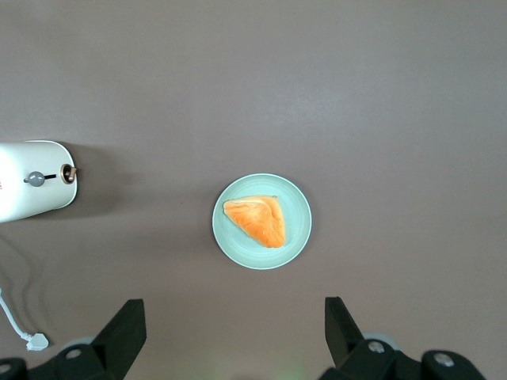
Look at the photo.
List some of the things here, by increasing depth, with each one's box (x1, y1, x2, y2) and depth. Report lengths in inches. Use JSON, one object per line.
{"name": "golden bread slice", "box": [223, 196, 285, 248], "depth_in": 23.4}
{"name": "light green plate", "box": [212, 173, 311, 270], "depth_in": 24.9}
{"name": "white power plug", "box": [0, 287, 49, 351], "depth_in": 26.0}

